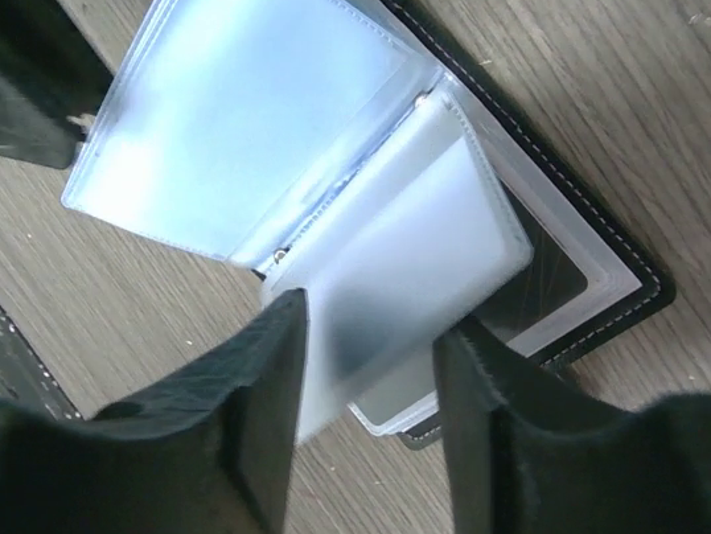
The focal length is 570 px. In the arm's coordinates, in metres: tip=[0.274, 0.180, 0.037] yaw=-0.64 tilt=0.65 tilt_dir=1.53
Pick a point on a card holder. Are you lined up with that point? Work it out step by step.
Card holder: pixel (282, 155)
Spot straight below the gripper: (367, 307)
Gap right in the picture ~ -0.028 m
Gap up in the picture ~ 0.036 m
Picture right, in the arm's axes = (cos(yaw), sin(yaw)) = (cos(-0.64), sin(-0.64)) = (0.802, -0.597)
Picture up, in the arm's axes = (-sin(yaw), cos(yaw)) = (0.597, 0.802)
Move = gap right * picture right + gap up * picture up = -0.028 * (0.802, -0.597) + 0.036 * (0.597, 0.802) = (-0.001, 0.046) m
New position = tip + move = (0.274, 0.180) + (-0.001, 0.046) = (0.273, 0.226) m
Length of the move = sqrt((-0.001)**2 + 0.046**2) = 0.046 m
Lined up (within 0.02 m)? 0.046 >= 0.02, so no
